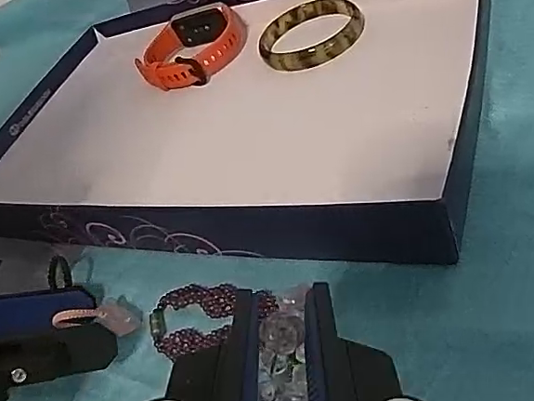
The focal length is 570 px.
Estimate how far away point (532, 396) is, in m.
0.136
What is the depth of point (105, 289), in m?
0.243
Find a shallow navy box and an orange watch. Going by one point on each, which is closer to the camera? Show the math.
Shallow navy box: pixel (348, 157), depth ≈ 23.9 cm
Orange watch: pixel (214, 32), depth ≈ 36.4 cm
Compare the depths: 23.9 < 36.4
Closer to the camera: shallow navy box
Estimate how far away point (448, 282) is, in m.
0.176
